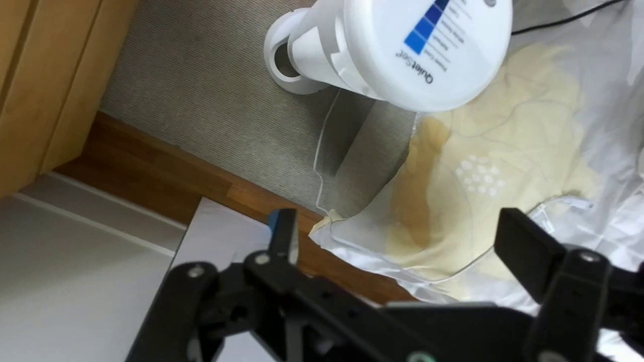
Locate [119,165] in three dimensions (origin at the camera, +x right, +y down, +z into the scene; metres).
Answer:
(-0.628, -0.053, 1.131)

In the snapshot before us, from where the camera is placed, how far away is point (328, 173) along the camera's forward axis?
1.277 meters

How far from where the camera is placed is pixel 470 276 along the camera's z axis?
0.652 metres

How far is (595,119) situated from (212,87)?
0.968m

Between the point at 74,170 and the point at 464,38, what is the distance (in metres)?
1.213

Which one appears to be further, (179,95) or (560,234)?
(179,95)

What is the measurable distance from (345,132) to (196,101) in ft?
1.584

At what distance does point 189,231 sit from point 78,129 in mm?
406

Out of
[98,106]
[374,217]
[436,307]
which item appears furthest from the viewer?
[98,106]

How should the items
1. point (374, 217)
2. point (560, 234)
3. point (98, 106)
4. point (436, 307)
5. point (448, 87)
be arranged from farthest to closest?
point (98, 106), point (374, 217), point (560, 234), point (448, 87), point (436, 307)

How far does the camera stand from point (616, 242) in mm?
665

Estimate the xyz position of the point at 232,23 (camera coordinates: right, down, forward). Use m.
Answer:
(-0.274, -0.470, 1.088)

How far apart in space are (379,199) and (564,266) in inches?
28.44

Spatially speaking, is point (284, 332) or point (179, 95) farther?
point (179, 95)

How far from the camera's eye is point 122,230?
102.2cm

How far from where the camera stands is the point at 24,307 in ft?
2.255

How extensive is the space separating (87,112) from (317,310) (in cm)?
115.5

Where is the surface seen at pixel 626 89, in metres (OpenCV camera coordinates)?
(0.484, -0.150, 0.592)

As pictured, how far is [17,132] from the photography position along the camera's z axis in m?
0.728

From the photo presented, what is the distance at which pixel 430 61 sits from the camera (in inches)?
9.01

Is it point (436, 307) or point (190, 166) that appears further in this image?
point (190, 166)

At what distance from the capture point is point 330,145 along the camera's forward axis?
1.247 metres

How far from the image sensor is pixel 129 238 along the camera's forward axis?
3.306 feet
